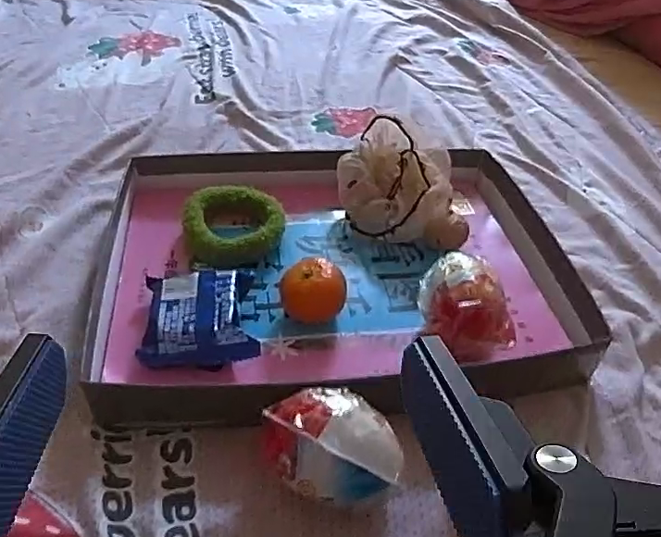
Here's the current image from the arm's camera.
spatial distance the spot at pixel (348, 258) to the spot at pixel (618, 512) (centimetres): 33.0
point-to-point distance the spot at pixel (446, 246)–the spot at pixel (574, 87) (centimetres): 38.4
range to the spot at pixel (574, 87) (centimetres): 64.1
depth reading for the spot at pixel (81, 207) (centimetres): 40.7
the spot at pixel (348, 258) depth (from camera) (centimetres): 40.1
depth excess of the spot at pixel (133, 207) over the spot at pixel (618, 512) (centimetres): 34.4
